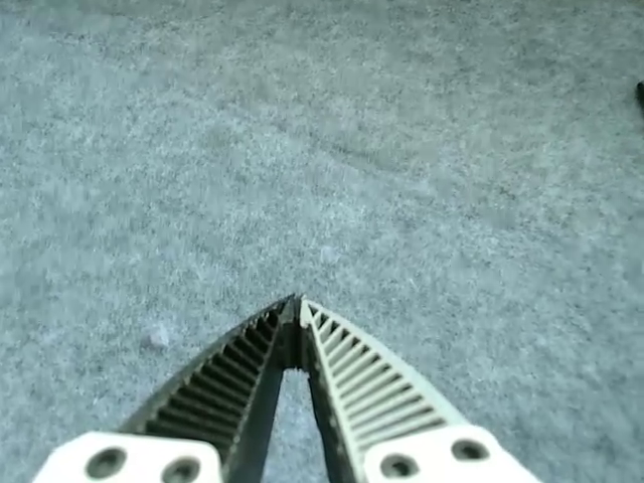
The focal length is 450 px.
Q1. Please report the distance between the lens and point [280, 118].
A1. 24.0 cm

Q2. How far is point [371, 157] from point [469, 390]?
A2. 11.5 cm

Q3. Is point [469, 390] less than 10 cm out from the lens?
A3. no

